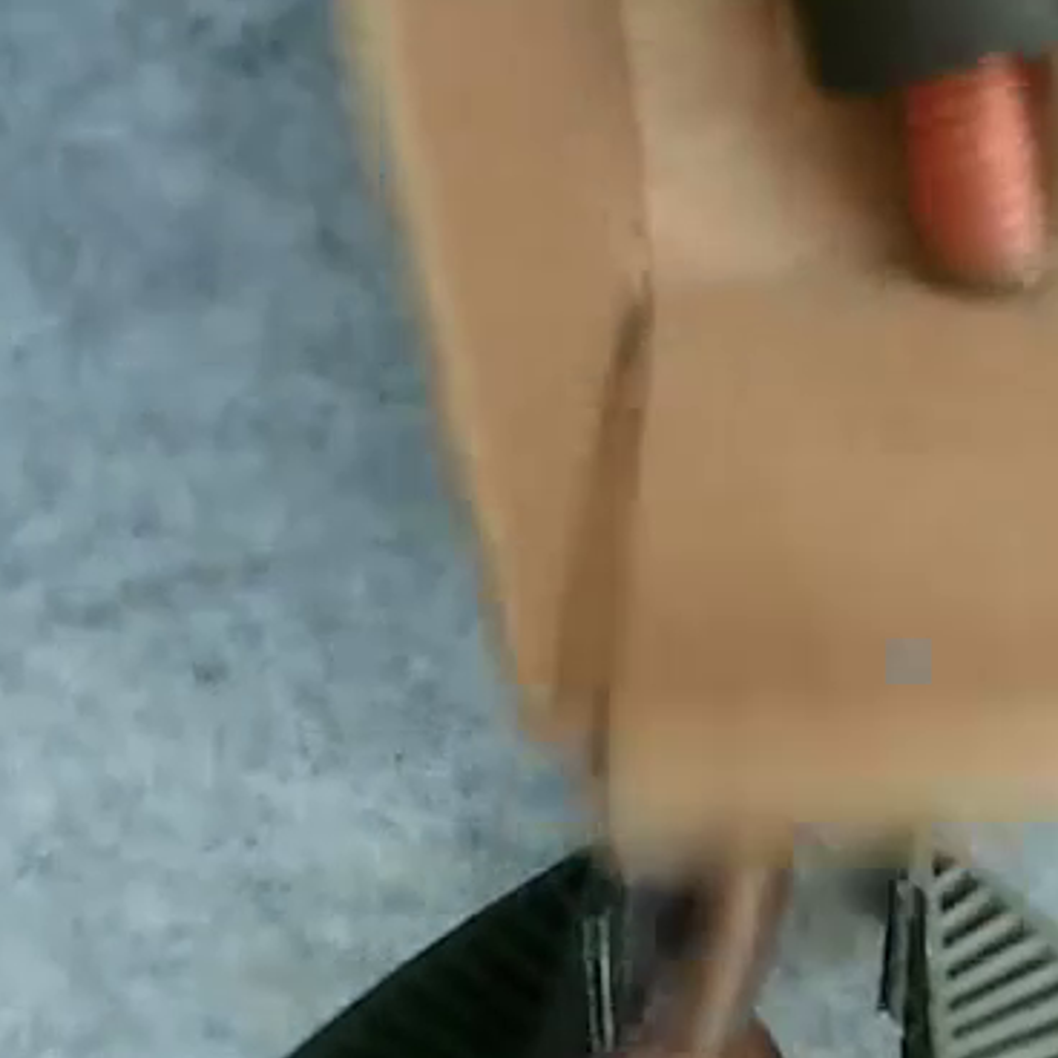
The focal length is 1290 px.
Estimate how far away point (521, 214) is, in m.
0.06
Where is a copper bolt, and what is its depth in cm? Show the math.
Pixel: (978, 125)
Edges: (977, 68), (987, 289)
Size in the image = sqrt((987 - 977)^2 + (289 - 68)^2) = 221 px
True size: about 1.4 cm
Distance from the camera = focal length * true size / size in the image = 1290 * 1.4 / 221 = 8.2 cm
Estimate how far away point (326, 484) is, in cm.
10.7
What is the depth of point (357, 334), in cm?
10.1
